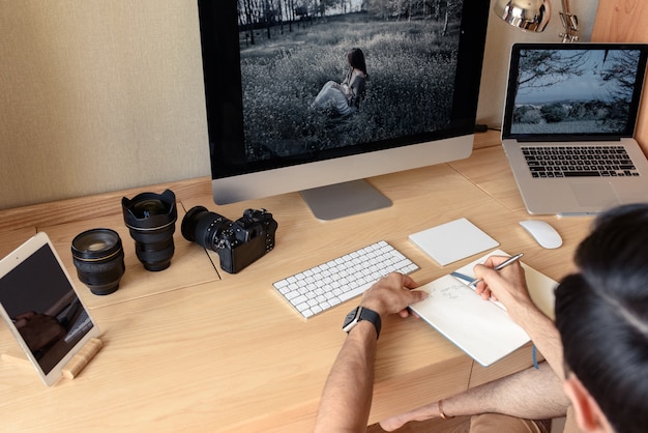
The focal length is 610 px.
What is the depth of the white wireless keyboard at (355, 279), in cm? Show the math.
Endpoints: (286, 302), (401, 253)
Real size: about 23.3 cm
Apparent size = sqrt((401 - 286)^2 + (302 - 253)^2) = 125 px
Depth = focal length * real size / apparent size = 610 * 23.3 / 125 = 113.7 cm
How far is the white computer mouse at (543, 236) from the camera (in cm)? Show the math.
Endpoints: (529, 219), (557, 248)
Real size: about 8.5 cm
Apparent size = sqrt((557 - 529)^2 + (248 - 219)^2) = 40 px
Depth = focal length * real size / apparent size = 610 * 8.5 / 40 = 129.6 cm
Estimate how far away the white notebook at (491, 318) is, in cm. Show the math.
Endpoints: (440, 277), (525, 344)
Real size: about 18.7 cm
Apparent size = sqrt((525 - 440)^2 + (344 - 277)^2) = 108 px
Depth = focal length * real size / apparent size = 610 * 18.7 / 108 = 105.6 cm
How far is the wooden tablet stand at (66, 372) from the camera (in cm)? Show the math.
Endpoints: (1, 357), (104, 343)
Real size: about 16.0 cm
Apparent size = sqrt((104 - 1)^2 + (357 - 343)^2) = 104 px
Depth = focal length * real size / apparent size = 610 * 16.0 / 104 = 93.8 cm
